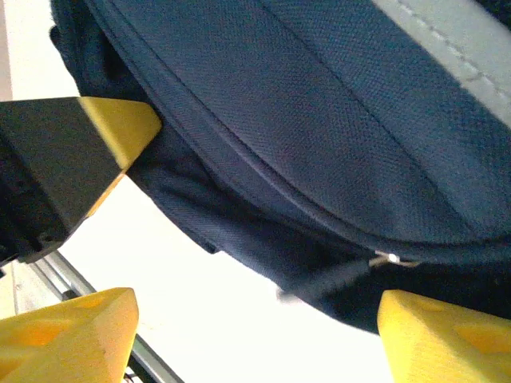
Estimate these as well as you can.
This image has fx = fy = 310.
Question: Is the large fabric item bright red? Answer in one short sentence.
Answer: No, the large fabric item is dark navy blue, with a grey strip.

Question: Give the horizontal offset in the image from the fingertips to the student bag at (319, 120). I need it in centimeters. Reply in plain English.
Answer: Should be 1.6 centimeters to the right.

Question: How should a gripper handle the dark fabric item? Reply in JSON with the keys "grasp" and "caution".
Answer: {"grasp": "Pinch a fold or raised edge of the fabric firmly, then lift slowly.", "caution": "The fabric is soft and may shift or sag, so check the hold before moving it."}

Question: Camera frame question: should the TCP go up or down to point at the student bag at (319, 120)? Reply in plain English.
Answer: The gripper should go up.

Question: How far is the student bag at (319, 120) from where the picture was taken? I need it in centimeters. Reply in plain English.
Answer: Roughly 8.4 centimeters from the viewpoint.

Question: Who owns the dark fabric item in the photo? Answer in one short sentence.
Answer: I can't tell from the photo who owns it.

